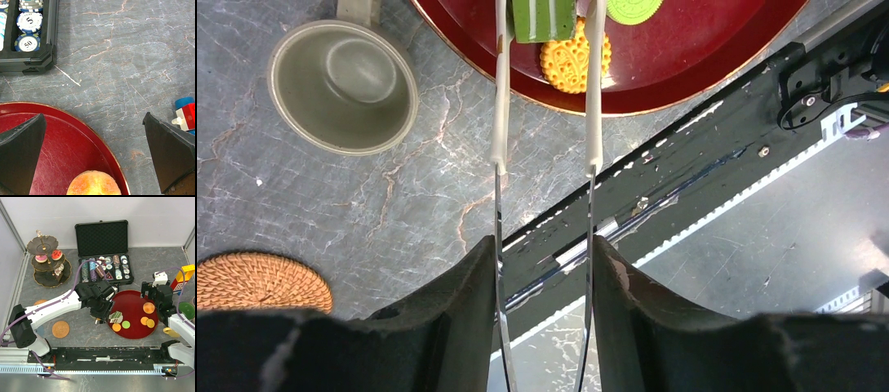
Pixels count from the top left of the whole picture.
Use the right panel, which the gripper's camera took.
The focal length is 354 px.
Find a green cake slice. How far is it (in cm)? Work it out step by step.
Position in the image: (544, 18)
Edges: (513, 22), (575, 22)
Size in pixels = 575 - 513 = 62 px
Actual size ≈ 3.0 cm
Distance = focal length × actual size / size in pixels = 354 × 3.0 / 62 = 17.1 cm
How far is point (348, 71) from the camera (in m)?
0.209
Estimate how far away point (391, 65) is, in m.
0.208
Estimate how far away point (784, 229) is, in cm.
42.0
